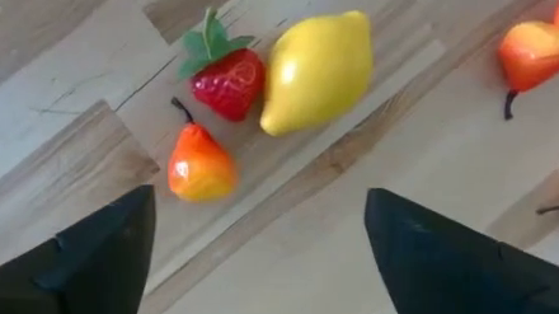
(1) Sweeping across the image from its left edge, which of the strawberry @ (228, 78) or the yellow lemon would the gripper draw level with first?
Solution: the strawberry
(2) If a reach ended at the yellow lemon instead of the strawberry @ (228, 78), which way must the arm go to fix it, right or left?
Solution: left
